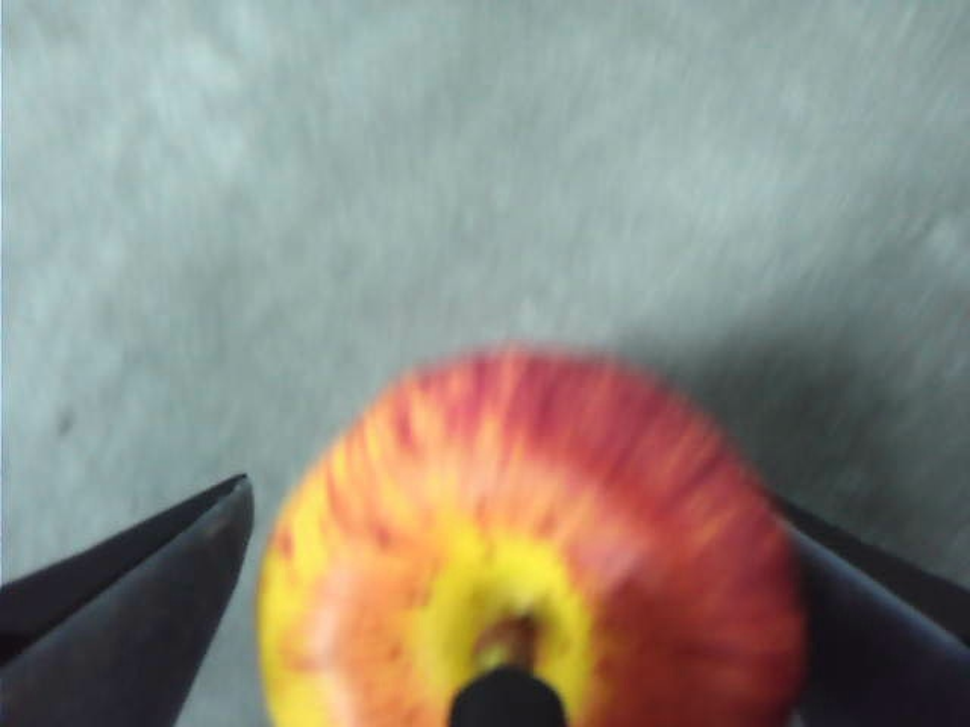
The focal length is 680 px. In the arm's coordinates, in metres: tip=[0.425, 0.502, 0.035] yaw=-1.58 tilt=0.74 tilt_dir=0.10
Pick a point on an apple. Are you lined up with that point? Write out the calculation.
Apple: pixel (531, 517)
Spot straight below the gripper: (496, 493)
Gap right in the image ≈ 0.009 m
Gap up in the image ≈ -0.013 m
Image right, in the arm's axes = (cos(yaw), sin(yaw)) = (cos(-1.58), sin(-1.58)) = (-0.009, -1.000)
Image up, in the arm's axes = (-sin(yaw), cos(yaw)) = (1.000, -0.009)
Move = gap right × image right + gap up × image up = 0.009 × (-0.009, -1.000) + (-0.013) × (1.000, -0.009) = (-0.013, -0.009) m
New position = tip + move = (0.425, 0.502) + (-0.013, -0.009) = (0.412, 0.493) m
Distance to move = √((-0.013)² + (-0.009)²) = 0.016 m
Lined up (within 0.02 m)? 0.016 < 0.02, so yes
